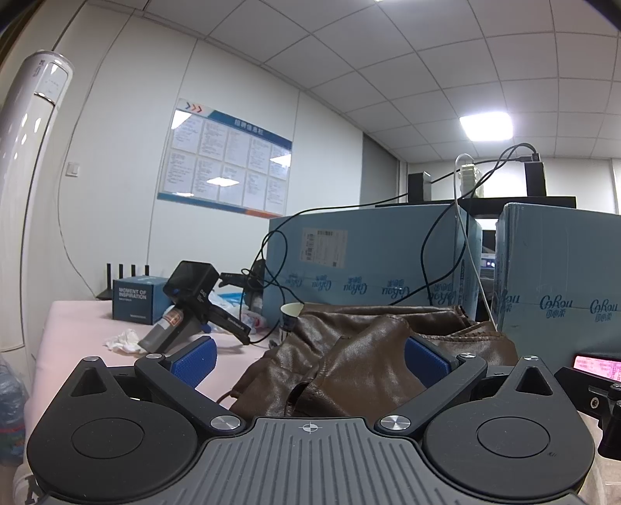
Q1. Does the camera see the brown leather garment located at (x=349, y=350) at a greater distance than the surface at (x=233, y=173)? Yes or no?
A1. no

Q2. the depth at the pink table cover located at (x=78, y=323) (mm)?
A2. 443mm from the camera.

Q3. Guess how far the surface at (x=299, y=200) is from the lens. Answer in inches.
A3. Approximately 108.0in.

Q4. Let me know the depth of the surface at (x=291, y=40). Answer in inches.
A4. Approximately 73.0in.

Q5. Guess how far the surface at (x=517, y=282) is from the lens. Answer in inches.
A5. 12.8in.

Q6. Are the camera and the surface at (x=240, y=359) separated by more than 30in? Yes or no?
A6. no

